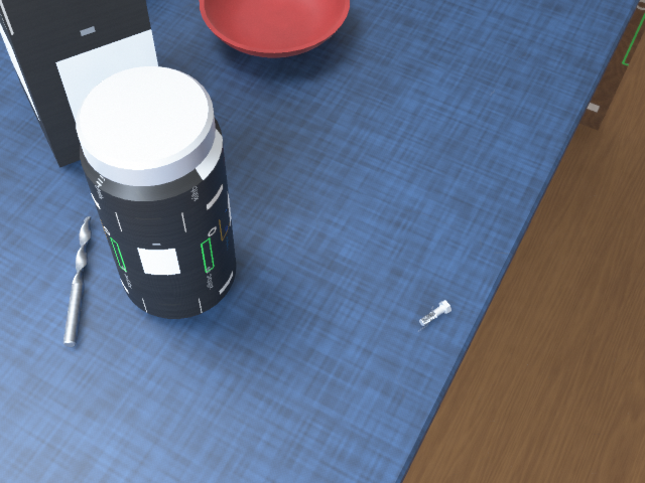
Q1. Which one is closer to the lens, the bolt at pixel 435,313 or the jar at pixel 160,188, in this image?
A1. The jar.

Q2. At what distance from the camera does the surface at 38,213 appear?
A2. 459 millimetres.

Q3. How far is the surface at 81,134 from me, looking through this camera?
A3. 326 millimetres.

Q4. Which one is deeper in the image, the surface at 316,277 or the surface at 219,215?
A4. The surface at 316,277.

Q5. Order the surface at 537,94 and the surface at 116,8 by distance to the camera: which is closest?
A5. The surface at 116,8.

